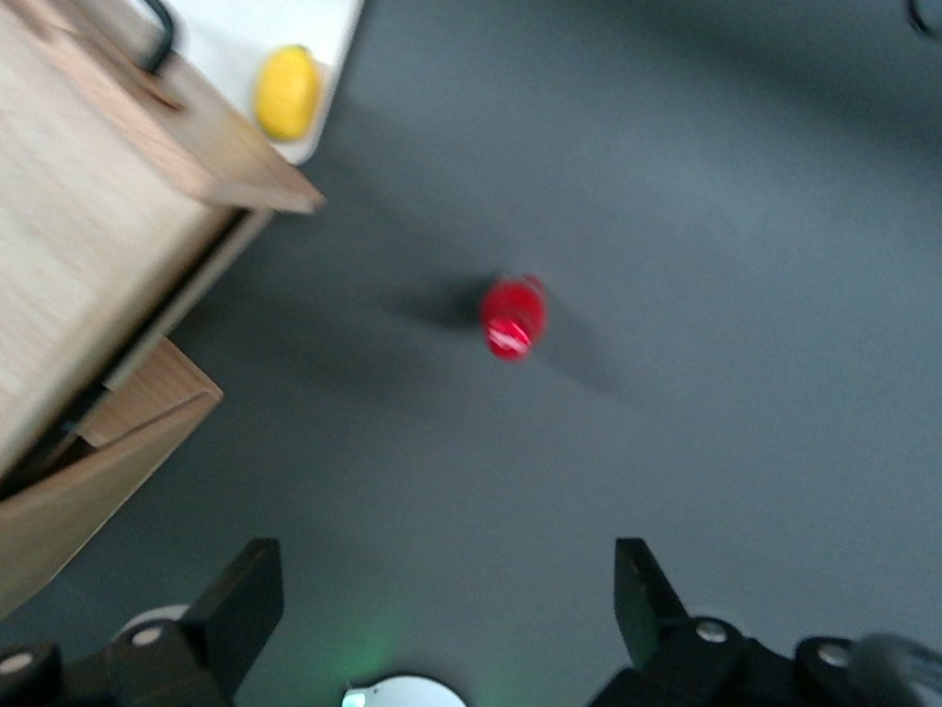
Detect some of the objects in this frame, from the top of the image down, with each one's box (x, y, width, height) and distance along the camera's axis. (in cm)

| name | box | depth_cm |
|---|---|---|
| white tray | [169, 0, 195, 165] | 52.2 |
| wooden drawer cabinet | [0, 0, 321, 614] | 25.8 |
| yellow mango | [255, 46, 67, 95] | 48.6 |
| red bottle | [480, 275, 68, 86] | 40.7 |

